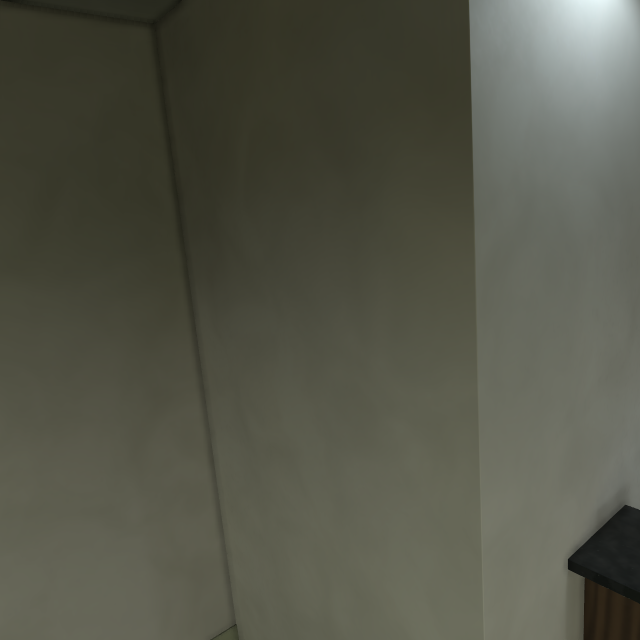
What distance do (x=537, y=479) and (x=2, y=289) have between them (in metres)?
1.93

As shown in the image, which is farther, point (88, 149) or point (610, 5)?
point (88, 149)

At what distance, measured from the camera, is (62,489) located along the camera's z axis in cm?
216.0

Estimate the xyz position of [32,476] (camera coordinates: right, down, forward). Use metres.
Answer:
(-1.135, 0.618, 2.083)

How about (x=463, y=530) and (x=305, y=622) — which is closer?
(x=463, y=530)

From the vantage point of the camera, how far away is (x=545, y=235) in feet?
4.54

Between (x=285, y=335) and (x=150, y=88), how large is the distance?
48.29 inches

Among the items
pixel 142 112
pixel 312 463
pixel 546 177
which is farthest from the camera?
pixel 142 112

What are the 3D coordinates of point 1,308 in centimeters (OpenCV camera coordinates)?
(-118.0, -4.3, 195.5)

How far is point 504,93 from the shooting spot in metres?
1.21

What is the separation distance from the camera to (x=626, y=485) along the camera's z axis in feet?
6.32

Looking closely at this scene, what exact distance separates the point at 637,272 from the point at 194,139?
1705mm

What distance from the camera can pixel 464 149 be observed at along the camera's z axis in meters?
1.17

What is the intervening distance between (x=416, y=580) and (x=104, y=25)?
229.7 cm

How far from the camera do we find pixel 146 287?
228.9 cm

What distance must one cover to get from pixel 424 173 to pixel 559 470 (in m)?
0.98

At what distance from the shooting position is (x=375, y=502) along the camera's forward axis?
65.31 inches

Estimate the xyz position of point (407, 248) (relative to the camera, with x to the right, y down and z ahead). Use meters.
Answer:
(0.224, -0.183, 1.353)

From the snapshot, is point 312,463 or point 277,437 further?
point 277,437

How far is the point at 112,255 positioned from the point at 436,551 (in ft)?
5.43

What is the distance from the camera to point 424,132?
1.24m

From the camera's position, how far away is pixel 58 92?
1997mm

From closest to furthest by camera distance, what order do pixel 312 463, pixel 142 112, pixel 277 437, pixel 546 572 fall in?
pixel 546 572 < pixel 312 463 < pixel 277 437 < pixel 142 112
